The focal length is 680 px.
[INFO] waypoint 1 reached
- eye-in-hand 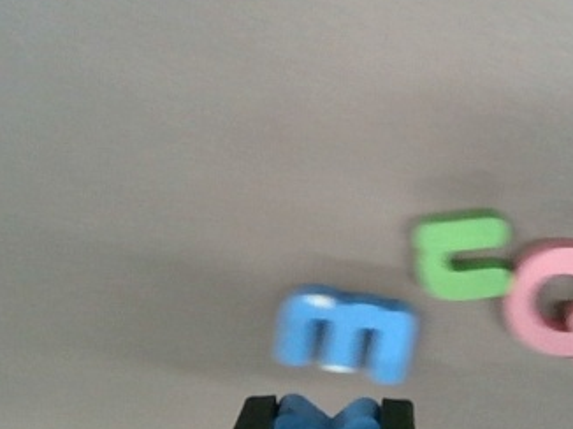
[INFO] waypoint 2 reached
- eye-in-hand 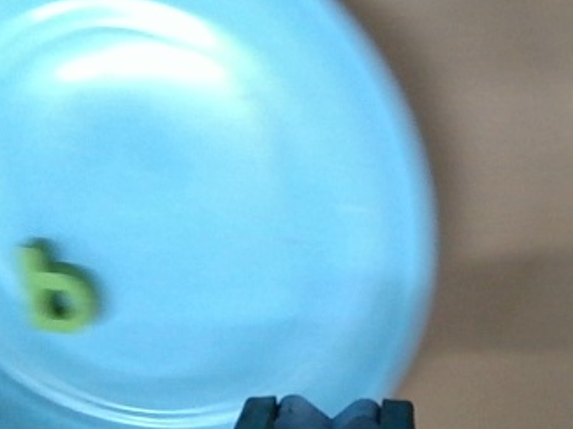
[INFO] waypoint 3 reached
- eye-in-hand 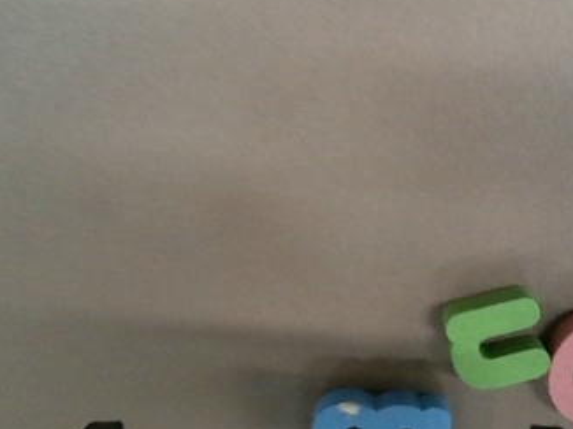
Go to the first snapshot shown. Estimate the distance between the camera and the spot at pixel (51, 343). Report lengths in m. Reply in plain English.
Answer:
About 0.220m.
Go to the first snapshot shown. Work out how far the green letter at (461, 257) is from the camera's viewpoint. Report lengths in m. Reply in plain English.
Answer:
Looks like 0.187m.
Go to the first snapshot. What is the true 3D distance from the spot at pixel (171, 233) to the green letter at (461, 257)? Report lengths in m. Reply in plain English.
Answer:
About 0.083m, straight-line.
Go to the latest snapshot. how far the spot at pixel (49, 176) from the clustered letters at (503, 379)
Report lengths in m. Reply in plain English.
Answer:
Approximately 0.125m.
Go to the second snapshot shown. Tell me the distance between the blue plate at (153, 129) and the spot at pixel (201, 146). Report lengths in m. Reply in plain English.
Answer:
About 0.016m.
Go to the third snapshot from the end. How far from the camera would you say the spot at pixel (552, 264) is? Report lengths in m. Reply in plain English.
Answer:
Looks like 0.176m.
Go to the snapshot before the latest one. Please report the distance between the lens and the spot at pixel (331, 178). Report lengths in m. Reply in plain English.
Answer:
The spot at pixel (331, 178) sits about 0.211m away.
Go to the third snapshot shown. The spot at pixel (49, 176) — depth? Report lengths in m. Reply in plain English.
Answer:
Somewhere near 0.175m.
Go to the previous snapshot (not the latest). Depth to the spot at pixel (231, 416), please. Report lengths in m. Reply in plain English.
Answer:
Maybe 0.246m.
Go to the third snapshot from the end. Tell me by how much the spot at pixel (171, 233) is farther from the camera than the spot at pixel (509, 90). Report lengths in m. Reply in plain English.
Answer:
Depth difference is 0.029m.
